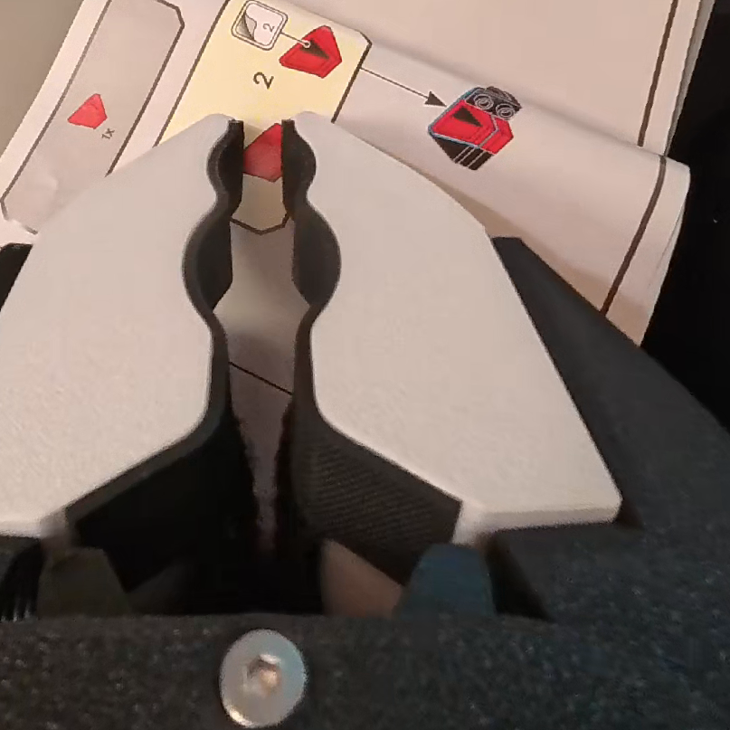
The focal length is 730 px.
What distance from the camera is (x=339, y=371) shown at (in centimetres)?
8.0

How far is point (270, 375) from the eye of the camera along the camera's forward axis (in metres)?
0.146

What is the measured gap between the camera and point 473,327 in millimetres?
86

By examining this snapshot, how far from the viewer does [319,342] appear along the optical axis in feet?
0.273

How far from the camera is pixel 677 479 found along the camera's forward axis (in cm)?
7.6

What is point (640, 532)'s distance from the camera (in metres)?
0.072

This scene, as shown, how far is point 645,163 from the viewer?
148mm

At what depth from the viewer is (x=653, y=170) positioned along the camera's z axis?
14.8 centimetres
